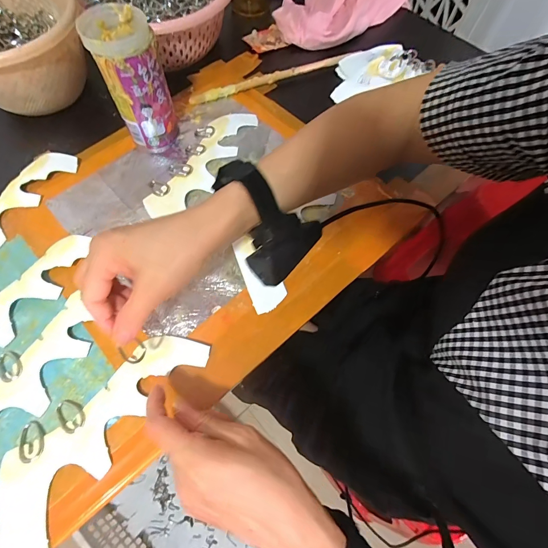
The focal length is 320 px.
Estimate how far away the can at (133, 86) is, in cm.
37.4
